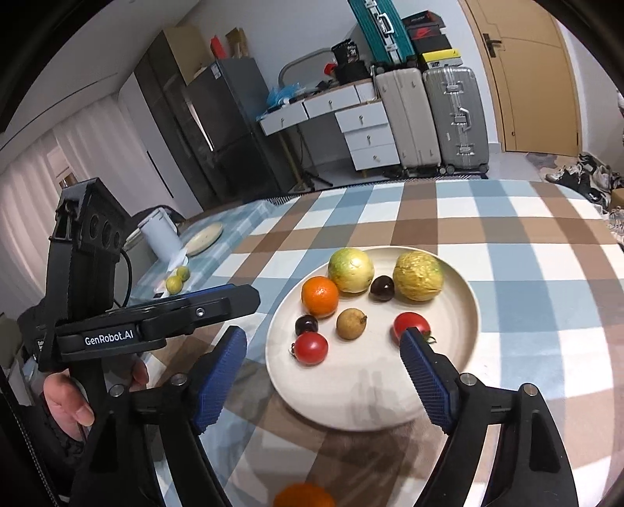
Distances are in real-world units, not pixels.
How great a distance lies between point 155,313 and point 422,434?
192 millimetres

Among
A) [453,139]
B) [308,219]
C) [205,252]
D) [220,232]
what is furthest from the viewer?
[453,139]

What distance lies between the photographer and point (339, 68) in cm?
122.3

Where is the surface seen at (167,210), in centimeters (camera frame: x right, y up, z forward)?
(-122.7, 46.7, 155.1)

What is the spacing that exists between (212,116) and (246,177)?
2.319 feet

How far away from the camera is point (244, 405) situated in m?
0.20

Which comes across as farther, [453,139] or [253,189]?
[253,189]

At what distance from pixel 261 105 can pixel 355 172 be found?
107.8 cm

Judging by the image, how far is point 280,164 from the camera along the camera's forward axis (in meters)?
2.00

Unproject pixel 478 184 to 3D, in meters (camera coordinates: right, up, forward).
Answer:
(0.286, 0.158, 0.354)

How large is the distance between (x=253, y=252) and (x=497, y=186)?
47.9 cm

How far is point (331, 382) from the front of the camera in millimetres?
194

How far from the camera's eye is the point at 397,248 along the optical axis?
0.26 meters

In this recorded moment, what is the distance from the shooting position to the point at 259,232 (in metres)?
0.51

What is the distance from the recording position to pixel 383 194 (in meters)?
0.44

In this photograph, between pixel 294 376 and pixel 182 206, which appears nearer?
pixel 294 376

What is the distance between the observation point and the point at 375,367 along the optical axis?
19.1 cm

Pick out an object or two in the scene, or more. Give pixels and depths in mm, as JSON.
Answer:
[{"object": "table", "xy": [527, 273], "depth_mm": 192}, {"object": "dark plum", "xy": [306, 325], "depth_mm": 224}, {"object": "plate", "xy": [371, 406], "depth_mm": 164}]
